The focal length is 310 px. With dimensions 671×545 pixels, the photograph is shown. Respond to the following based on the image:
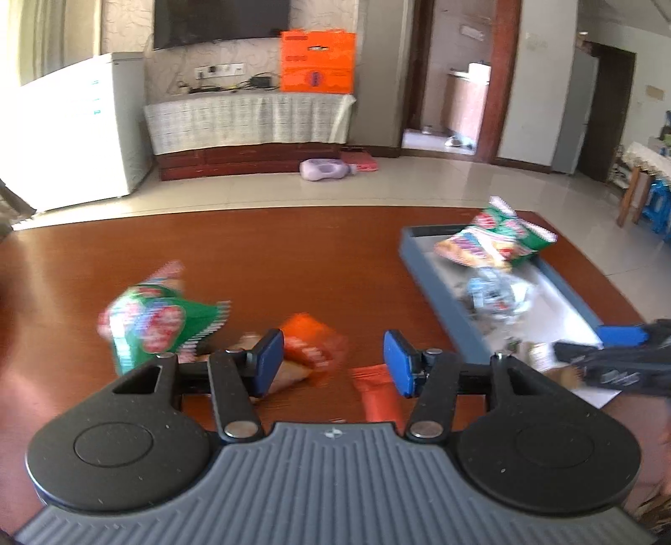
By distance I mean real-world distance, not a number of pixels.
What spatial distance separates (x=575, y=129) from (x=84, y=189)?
13.706 ft

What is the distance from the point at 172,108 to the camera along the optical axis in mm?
1461

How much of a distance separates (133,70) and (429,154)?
2.29 metres

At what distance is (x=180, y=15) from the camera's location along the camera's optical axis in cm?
135.1

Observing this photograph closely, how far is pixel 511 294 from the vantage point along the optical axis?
285 mm

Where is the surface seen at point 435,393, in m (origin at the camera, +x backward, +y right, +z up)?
(-0.075, 0.027, -0.035)

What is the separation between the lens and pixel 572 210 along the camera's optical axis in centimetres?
181.2

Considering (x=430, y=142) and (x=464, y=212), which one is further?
(x=430, y=142)

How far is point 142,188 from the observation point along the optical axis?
163.0cm

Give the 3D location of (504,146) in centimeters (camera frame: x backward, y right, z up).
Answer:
(-232.5, 149.8, 101.4)

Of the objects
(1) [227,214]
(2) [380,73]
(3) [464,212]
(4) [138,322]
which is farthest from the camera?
(2) [380,73]

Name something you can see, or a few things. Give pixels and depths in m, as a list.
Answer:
- red bar [378, 390]: 0.244 m
- orange packet [310, 348]: 0.254 m
- green bag [155, 327]: 0.203 m

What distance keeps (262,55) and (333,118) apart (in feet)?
2.41

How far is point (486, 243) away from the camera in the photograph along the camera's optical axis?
338 millimetres

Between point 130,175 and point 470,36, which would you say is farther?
point 470,36

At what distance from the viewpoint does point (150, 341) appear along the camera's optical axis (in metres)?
0.20

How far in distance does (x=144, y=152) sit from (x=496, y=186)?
7.962ft

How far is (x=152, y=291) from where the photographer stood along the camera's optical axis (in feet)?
0.76
